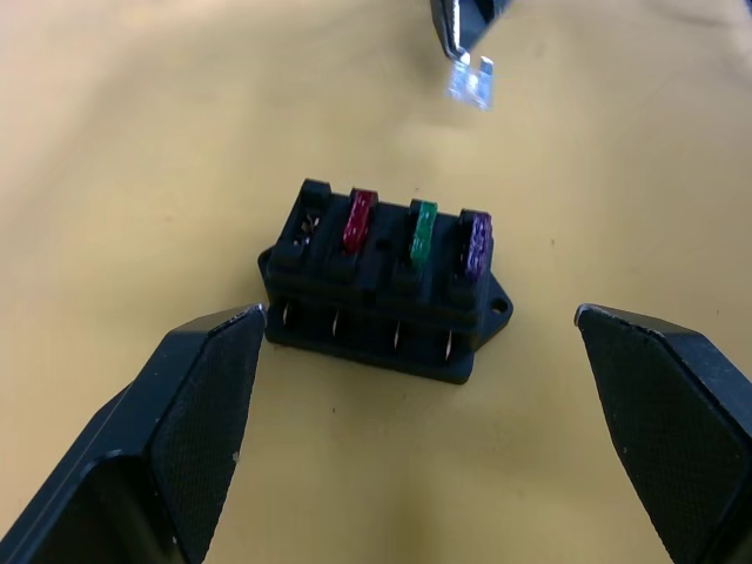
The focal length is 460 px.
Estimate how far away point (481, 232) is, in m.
0.121
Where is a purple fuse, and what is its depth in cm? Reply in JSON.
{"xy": [478, 249], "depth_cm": 11.9}
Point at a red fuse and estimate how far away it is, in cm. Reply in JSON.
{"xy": [356, 229], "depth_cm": 12.1}
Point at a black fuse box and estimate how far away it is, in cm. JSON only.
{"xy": [350, 299], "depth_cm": 12.2}
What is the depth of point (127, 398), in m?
0.061
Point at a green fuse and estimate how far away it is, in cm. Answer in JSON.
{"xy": [427, 216], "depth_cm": 12.3}
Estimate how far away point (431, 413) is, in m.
0.131
